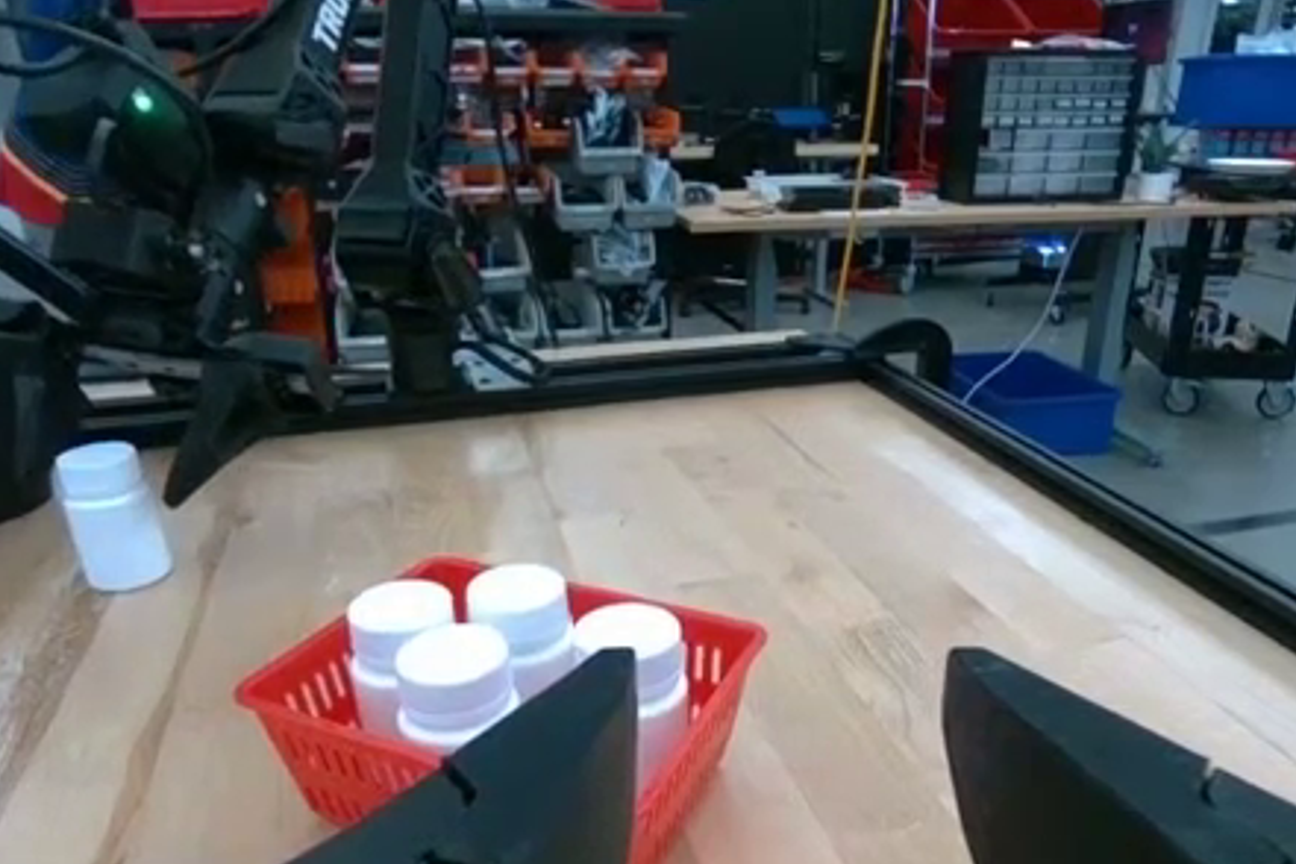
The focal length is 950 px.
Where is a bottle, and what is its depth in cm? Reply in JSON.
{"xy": [113, 515], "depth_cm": 46.6}
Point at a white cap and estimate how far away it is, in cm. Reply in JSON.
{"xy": [407, 606], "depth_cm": 33.0}
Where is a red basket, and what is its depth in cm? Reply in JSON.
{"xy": [354, 768], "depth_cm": 30.2}
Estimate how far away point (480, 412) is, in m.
0.73
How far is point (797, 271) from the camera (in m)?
3.26
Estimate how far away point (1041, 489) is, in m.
0.59
